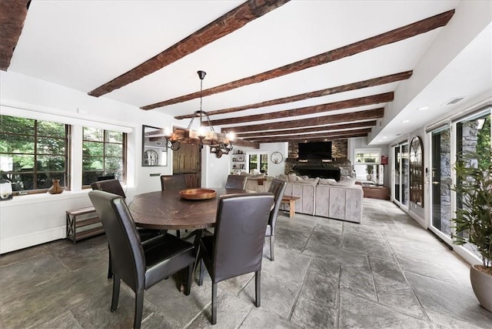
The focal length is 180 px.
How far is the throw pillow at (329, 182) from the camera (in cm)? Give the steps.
Edge pixels: (319, 181), (337, 182)
Actual span ≈ 41.5 cm
Apparent span = √((337 − 319)² + (182 − 181)²) = 18 px
Depth = focal length × actual span / apparent span = 180 × 41.5 / 18 = 415.0 cm
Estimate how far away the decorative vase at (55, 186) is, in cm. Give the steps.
Edge pixels: (48, 190), (63, 190)
Actual span ≈ 23.9 cm
Apparent span = 63 − 48 = 15 px
Depth = focal length × actual span / apparent span = 180 × 23.9 / 15 = 286.8 cm
